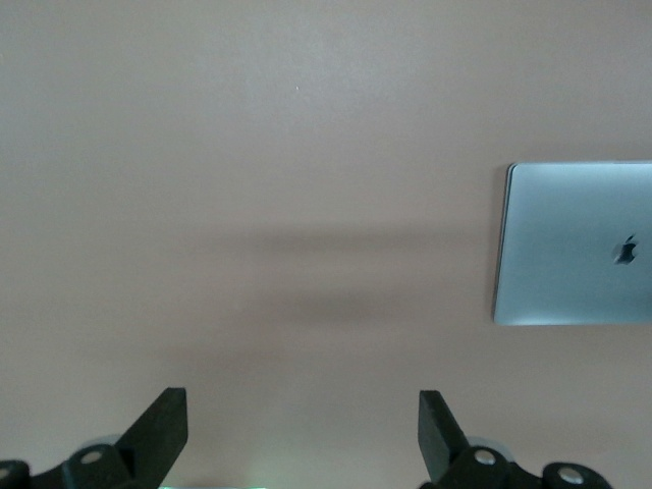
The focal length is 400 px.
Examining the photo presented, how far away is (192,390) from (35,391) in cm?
21.5

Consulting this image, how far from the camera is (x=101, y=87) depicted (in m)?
0.437

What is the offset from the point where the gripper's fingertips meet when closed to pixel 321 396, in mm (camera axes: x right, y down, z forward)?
(0, 143, 383)

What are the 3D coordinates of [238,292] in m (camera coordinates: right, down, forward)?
(-0.115, 0.056, 0.505)

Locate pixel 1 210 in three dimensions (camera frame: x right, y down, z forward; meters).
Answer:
(-0.395, -0.047, 0.472)

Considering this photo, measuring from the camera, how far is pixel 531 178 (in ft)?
1.545

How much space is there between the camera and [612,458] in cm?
58.1

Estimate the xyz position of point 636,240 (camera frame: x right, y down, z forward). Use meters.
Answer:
(0.386, -0.010, 0.492)

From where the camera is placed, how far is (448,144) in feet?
1.512

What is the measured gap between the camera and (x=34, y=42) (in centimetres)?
42.4

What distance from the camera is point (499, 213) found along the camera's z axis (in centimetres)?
48.3

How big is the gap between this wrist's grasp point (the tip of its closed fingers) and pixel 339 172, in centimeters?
34.0

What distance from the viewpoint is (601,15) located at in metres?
0.426

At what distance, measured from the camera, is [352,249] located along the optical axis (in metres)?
0.492

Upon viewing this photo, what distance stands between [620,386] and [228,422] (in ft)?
1.818

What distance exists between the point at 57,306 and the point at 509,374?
2.000 ft

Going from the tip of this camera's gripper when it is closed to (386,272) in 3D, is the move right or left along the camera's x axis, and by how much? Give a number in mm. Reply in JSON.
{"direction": "right", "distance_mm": 83}

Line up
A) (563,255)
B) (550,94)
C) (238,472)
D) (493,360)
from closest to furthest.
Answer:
1. (550,94)
2. (563,255)
3. (493,360)
4. (238,472)

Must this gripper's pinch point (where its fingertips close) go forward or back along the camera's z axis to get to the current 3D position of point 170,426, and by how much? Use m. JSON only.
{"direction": "back", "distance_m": 0.029}

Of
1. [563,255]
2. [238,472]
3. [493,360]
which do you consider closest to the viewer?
[563,255]

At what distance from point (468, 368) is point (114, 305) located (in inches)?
18.79

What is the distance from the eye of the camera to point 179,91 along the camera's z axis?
0.440m

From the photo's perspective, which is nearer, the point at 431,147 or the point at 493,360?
the point at 431,147

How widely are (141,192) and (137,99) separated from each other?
10.5 centimetres

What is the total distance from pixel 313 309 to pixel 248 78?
286mm

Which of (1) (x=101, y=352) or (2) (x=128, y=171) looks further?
(1) (x=101, y=352)

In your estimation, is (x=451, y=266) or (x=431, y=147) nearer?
(x=431, y=147)
